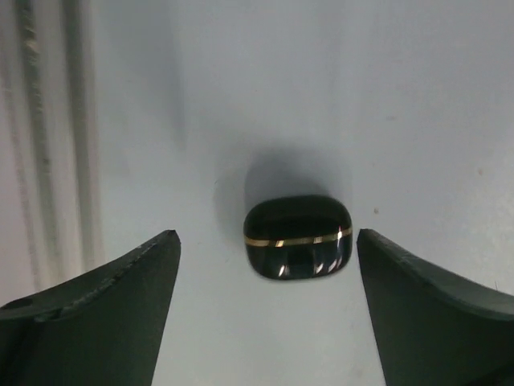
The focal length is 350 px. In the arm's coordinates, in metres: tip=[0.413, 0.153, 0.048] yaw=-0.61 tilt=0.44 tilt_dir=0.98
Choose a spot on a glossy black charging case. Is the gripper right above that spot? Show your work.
Glossy black charging case: pixel (297, 237)
Going straight down, the gripper lands at: (269, 220)
Gap right in the picture ≈ 0.014 m
Gap up in the picture ≈ -0.007 m
Picture right, in the arm's axes = (cos(yaw), sin(yaw)) = (cos(-0.61), sin(-0.61)) = (0.820, -0.573)
Picture up, in the arm's axes = (-sin(yaw), cos(yaw)) = (0.573, 0.820)
Move = gap right × picture right + gap up × picture up = 0.014 × (0.820, -0.573) + (-0.007) × (0.573, 0.820) = (0.007, -0.014) m
Goal = tip + move = (0.413, 0.153) + (0.007, -0.014) = (0.420, 0.139) m
Distance to move = √(0.007² + (-0.014)²) = 0.016 m
Lined up (within 0.02 m)? 0.016 < 0.02, so yes
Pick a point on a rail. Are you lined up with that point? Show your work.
Rail: pixel (50, 145)
Going straight down, the gripper lands at: (269, 220)
Gap right in the picture ≈ -0.107 m
Gap up in the picture ≈ 0.031 m
Picture right, in the arm's axes = (cos(yaw), sin(yaw)) = (cos(-0.61), sin(-0.61)) = (0.820, -0.573)
Picture up, in the arm's axes = (-sin(yaw), cos(yaw)) = (0.573, 0.820)
Move = gap right × picture right + gap up × picture up = -0.107 × (0.820, -0.573) + 0.031 × (0.573, 0.820) = (-0.070, 0.087) m
Goal = tip + move = (0.413, 0.153) + (-0.070, 0.087) = (0.343, 0.240) m
Distance to move = √((-0.070)² + 0.087²) = 0.112 m
Lined up (within 0.02 m)? 0.112 ≥ 0.02, so no
